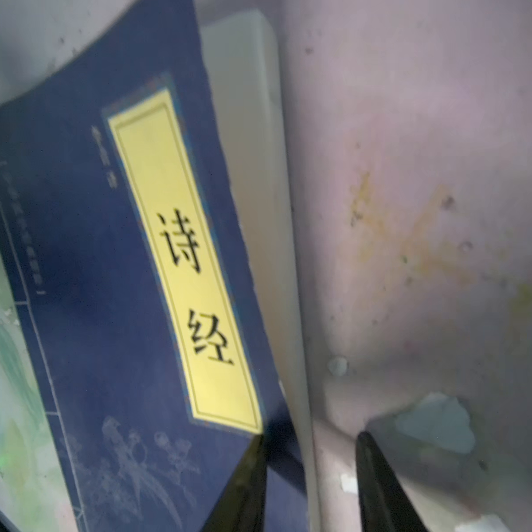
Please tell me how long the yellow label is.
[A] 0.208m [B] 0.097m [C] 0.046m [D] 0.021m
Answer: B
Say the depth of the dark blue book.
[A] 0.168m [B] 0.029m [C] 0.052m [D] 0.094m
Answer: D
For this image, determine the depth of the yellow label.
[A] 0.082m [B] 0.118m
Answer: A
